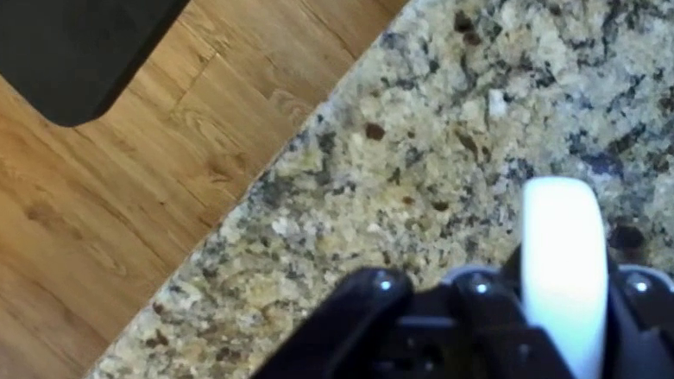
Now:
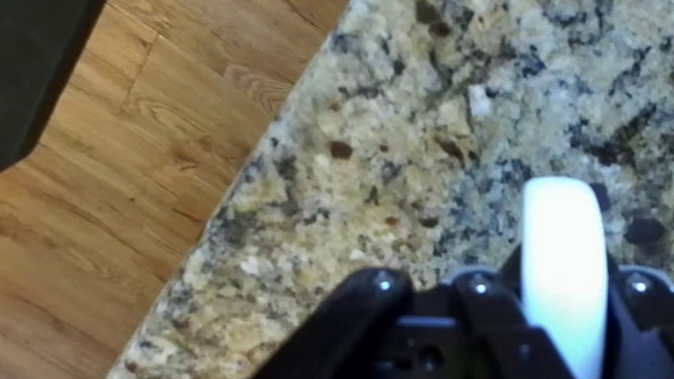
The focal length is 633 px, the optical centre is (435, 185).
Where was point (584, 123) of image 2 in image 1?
[583, 133]
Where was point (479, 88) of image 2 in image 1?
[498, 92]
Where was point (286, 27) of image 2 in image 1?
[335, 61]
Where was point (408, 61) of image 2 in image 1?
[442, 62]
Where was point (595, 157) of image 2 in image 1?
[590, 165]
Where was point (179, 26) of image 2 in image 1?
[236, 47]
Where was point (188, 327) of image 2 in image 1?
[216, 277]
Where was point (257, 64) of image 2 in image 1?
[302, 92]
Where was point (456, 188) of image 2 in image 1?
[467, 178]
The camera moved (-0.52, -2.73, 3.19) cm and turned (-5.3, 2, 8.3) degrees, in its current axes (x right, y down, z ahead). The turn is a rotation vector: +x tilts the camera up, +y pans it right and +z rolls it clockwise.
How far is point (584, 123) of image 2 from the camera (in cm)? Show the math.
Match in image 1: (583, 133)
Lens distortion: small
Corrected for the turn = (583, 133) rotated by (5.3, -2, -8.3) degrees = (548, 55)
Disparity in y = 55 − 123 = -68 px
Pixels from centre = 55 − 185 = -130 px
Depth = (focal length × move down − pixels from centre × move ahead) ÷ disparity = (633 × (-2.73) − (-130) × 3.19) ÷ (-68) = (-1728.09 − (-414.7)) ÷ (-68) = -1313.39 ÷ (-68) = 19.3 cm
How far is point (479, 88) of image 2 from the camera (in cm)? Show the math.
Match in image 1: (498, 92)
Lens distortion: small
Corrected for the turn = (498, 92) rotated by (5.3, -2, -8.3) degrees = (458, 25)
Disparity in y = 25 − 88 = -63 px
Pixels from centre = 25 − 185 = -160 px
Depth = (focal length × move down − pixels from centre × move ahead) ÷ disparity = (633 × (-2.73) − (-160) × 3.19) ÷ (-63) = (-1728.09 − (-510.4)) ÷ (-63) = -1217.69 ÷ (-63) = 19.3 cm
